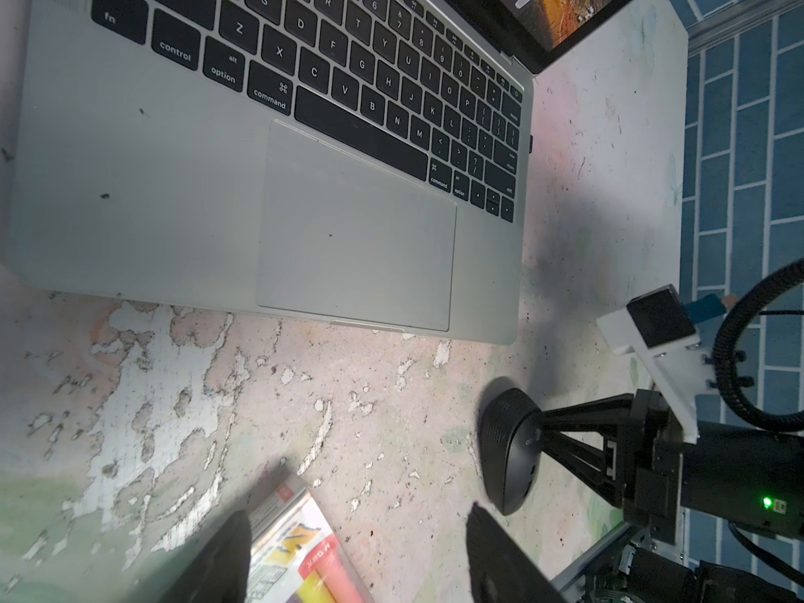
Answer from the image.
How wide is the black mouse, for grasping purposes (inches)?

1.9 inches

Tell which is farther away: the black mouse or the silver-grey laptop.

the black mouse

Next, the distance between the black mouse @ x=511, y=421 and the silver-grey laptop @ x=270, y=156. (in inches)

9.3 inches

